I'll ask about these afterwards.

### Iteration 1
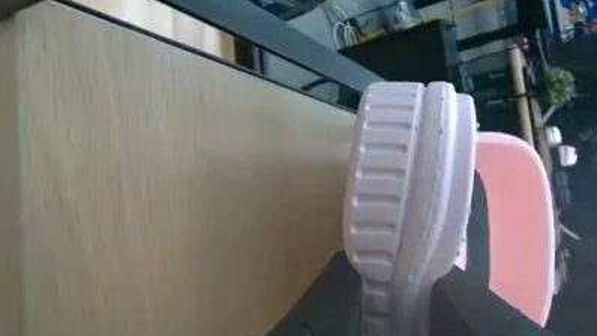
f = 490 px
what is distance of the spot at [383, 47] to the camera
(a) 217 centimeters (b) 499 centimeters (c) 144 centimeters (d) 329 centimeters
a
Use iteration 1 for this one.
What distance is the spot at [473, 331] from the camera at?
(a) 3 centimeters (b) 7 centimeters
b

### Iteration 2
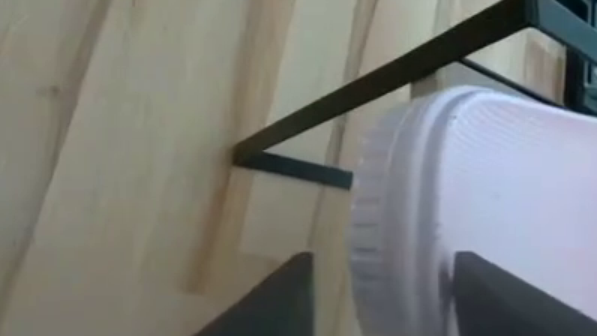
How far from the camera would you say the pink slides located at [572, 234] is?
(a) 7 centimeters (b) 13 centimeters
b
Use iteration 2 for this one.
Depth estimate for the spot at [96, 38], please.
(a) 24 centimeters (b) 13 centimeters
a

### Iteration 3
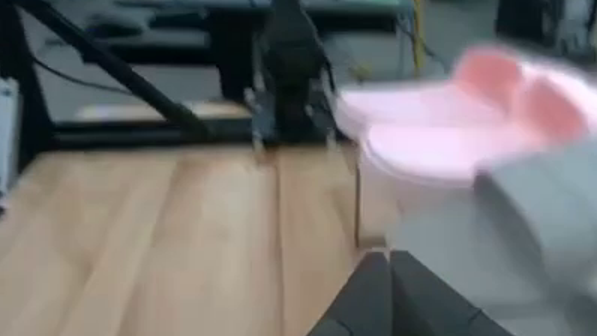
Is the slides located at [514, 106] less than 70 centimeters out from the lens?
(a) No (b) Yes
b
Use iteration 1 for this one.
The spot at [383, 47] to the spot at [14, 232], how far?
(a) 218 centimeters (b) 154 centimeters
a

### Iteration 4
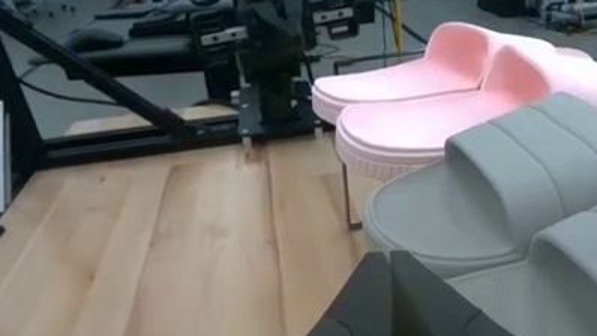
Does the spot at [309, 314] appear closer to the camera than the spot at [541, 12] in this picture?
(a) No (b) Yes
b
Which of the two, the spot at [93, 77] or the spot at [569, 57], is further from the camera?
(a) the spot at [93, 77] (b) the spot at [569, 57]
a
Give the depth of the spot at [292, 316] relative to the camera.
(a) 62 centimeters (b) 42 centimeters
b
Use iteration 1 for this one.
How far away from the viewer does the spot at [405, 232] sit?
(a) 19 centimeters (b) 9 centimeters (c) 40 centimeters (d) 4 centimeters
b
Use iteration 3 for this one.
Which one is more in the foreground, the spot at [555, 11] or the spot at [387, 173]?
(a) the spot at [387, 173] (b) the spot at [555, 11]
a
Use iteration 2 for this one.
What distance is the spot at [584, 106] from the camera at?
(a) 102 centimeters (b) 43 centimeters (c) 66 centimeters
b
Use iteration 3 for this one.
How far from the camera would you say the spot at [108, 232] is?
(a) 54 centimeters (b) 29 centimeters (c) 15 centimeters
a
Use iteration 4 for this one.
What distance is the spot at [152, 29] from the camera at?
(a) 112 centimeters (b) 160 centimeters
a
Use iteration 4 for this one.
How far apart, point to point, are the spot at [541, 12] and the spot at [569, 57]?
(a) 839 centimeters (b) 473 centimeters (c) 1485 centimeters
b
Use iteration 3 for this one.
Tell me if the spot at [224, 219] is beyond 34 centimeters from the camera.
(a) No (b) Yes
b
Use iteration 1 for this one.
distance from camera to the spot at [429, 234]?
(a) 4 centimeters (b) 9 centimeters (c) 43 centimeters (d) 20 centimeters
b
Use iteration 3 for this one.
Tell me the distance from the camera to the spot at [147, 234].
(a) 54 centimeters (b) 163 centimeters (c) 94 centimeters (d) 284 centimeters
a
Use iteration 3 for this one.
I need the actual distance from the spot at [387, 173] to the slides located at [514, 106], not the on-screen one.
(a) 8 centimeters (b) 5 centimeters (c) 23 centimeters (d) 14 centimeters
d
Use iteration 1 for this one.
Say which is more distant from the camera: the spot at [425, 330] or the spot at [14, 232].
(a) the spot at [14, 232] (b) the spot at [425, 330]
a
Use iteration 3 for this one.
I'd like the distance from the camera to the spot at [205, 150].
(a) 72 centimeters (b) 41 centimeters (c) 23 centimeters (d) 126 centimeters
a
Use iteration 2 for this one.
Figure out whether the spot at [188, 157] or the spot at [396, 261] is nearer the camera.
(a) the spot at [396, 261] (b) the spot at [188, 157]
a
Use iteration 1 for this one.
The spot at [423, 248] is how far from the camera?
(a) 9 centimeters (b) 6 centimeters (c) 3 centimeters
a
